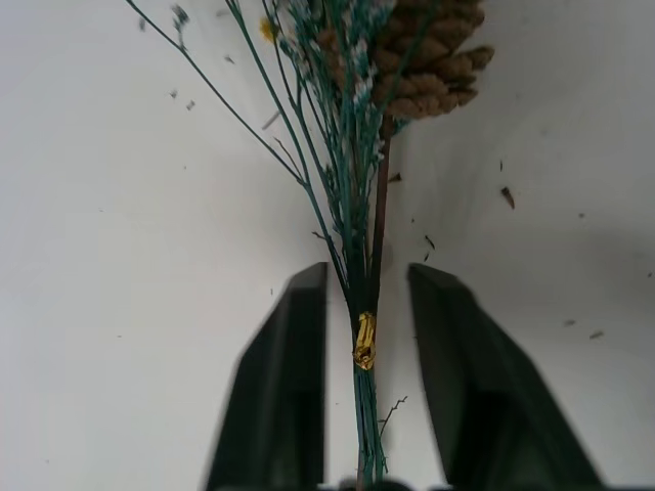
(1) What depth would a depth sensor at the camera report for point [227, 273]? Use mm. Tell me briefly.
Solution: It's about 128 millimetres away.
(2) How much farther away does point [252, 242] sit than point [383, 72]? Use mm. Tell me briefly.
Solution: Roughly 39 millimetres farther from the camera.
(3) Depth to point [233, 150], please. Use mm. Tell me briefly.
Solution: It's about 124 millimetres away.
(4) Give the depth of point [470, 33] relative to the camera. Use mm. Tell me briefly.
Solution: Around 86 millimetres.
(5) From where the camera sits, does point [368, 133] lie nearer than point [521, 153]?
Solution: Yes.
